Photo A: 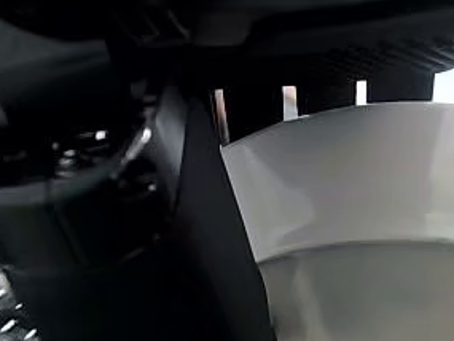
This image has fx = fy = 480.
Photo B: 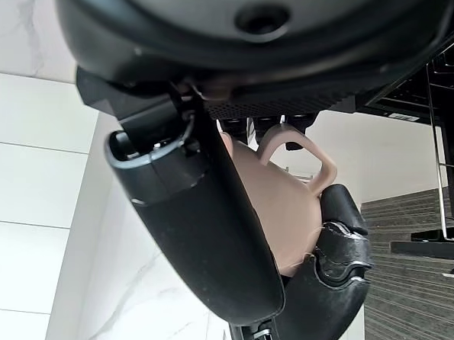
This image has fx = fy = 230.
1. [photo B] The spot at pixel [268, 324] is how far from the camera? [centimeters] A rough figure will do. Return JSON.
{"answer_cm": 15}
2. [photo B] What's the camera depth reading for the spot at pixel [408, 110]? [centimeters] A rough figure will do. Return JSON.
{"answer_cm": 41}
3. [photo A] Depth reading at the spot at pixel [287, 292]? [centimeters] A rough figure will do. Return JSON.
{"answer_cm": 11}
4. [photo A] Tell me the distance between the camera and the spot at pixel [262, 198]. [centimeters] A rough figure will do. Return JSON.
{"answer_cm": 11}
